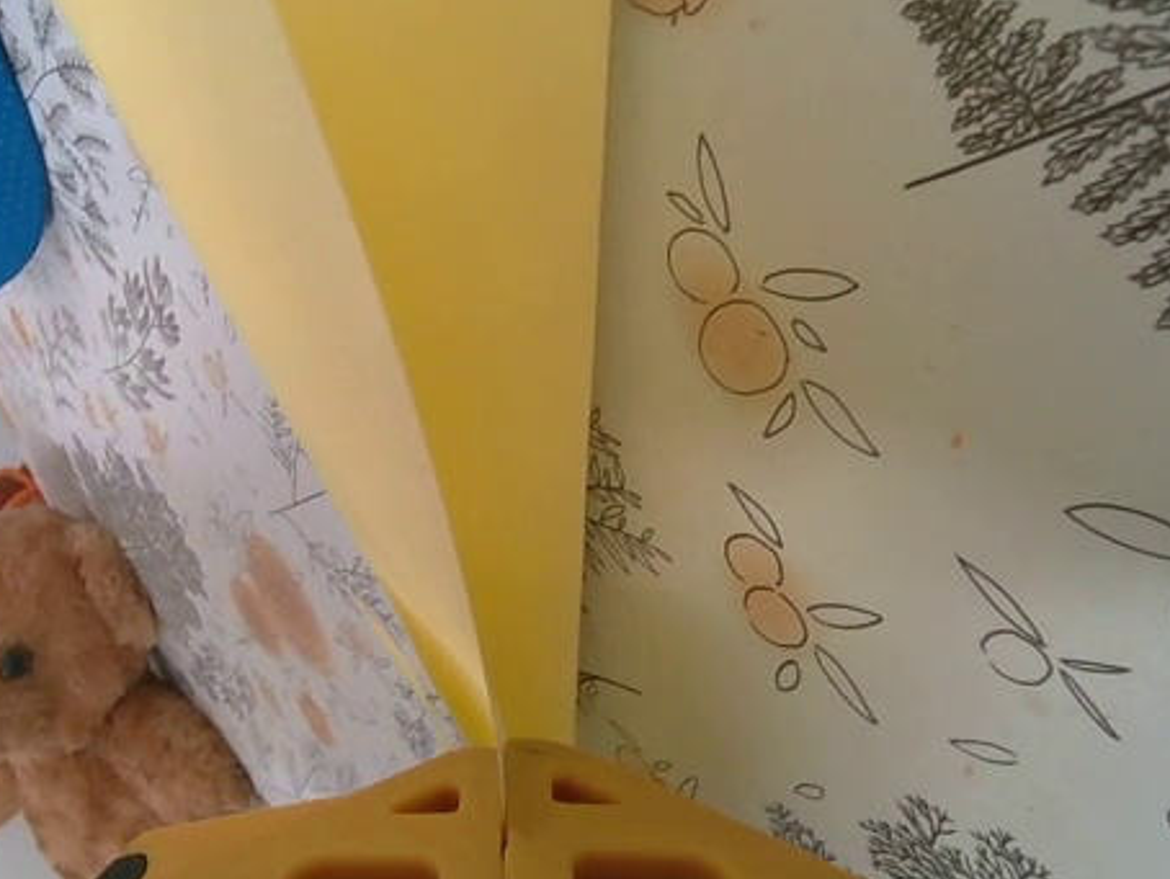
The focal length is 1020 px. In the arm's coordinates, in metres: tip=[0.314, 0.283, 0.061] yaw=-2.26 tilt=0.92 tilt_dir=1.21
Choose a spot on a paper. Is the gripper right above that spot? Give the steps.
Paper: pixel (449, 197)
Where the gripper would land: (825, 554)
Gap right in the image ≈ -0.039 m
Gap up in the image ≈ 0.036 m
Image right, in the arm's axes = (cos(yaw), sin(yaw)) = (cos(-2.26), sin(-2.26)) = (-0.636, -0.772)
Image up, in the arm's axes = (-sin(yaw), cos(yaw)) = (0.772, -0.636)
Move = gap right · image right + gap up · image up = -0.039 · (-0.636, -0.772) + 0.036 · (0.772, -0.636) = (0.053, 0.007) m
Goal = tip + move = (0.314, 0.283) + (0.053, 0.007) = (0.367, 0.290) m
Length of the move = √(0.053² + 0.007²) = 0.053 m
Lined up (within 0.02 m)? 0.053 ≥ 0.02, so no
